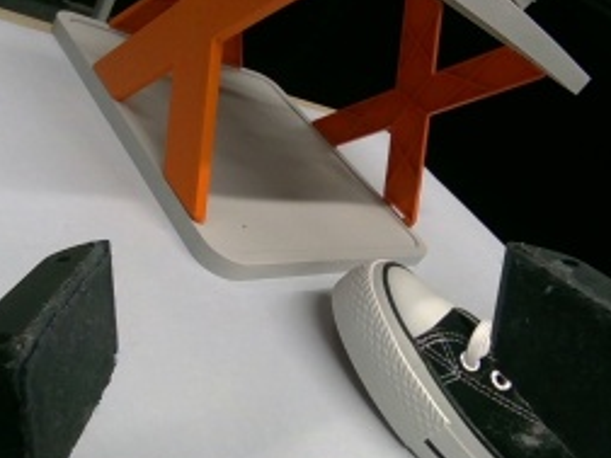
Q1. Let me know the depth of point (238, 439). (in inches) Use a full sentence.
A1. Point (238, 439) appears at a camera distance of 7.8 in.

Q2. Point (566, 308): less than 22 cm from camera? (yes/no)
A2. Yes.

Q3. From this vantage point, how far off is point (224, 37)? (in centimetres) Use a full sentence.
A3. Looking through the camera, point (224, 37) is about 26.1 cm away.

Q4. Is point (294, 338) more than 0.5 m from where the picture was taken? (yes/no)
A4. No.

